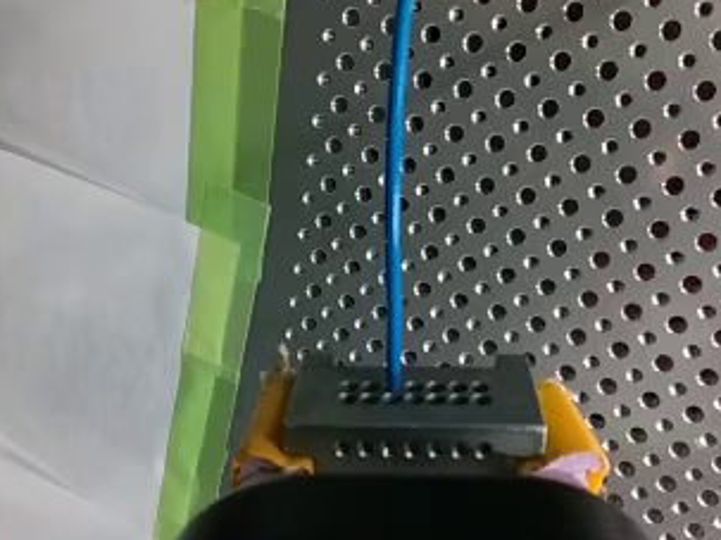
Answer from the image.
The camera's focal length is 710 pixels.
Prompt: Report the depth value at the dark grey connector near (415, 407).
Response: ~11.3 cm

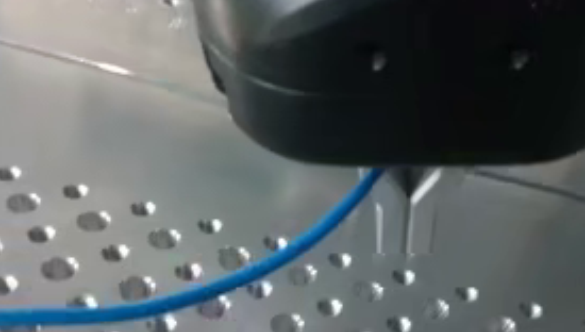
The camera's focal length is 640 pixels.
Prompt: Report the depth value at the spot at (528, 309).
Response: ~18.8 cm

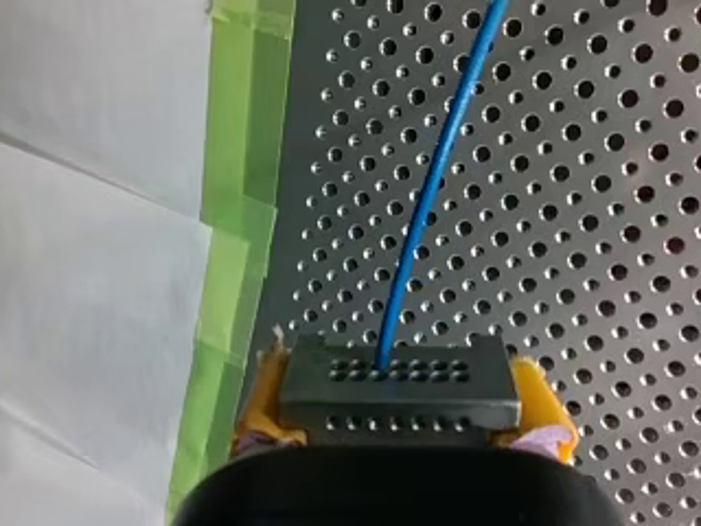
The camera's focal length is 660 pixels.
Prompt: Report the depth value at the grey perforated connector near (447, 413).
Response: ~11.0 cm

